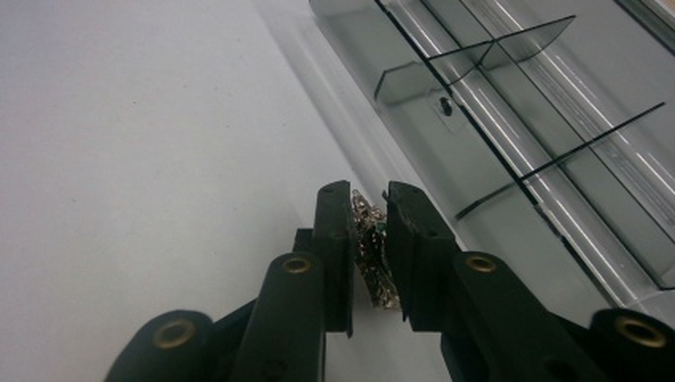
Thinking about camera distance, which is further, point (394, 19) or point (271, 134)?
point (394, 19)

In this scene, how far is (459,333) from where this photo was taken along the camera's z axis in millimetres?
66

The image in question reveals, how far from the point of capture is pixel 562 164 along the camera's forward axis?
0.158 metres

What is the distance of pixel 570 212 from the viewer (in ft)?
0.484

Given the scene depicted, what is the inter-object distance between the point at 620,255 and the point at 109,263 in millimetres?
193

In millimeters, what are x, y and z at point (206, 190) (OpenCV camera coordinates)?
(-47, 0, 125)

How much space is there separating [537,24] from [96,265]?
0.816 ft

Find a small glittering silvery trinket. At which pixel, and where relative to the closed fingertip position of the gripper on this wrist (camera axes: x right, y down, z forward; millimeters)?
(370, 245), offset (1, 9, -13)

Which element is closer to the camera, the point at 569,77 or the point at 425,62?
the point at 425,62

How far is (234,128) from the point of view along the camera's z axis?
13.8cm

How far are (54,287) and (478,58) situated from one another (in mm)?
184

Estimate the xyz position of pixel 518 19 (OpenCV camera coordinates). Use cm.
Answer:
(10.6, -10.0, 20.1)

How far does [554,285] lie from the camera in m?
0.132

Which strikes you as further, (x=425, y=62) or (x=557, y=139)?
(x=557, y=139)

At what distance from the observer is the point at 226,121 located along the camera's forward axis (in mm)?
139

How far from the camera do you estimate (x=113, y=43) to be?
14.6 centimetres

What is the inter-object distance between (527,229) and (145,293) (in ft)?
0.465

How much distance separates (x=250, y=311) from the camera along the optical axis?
65 mm
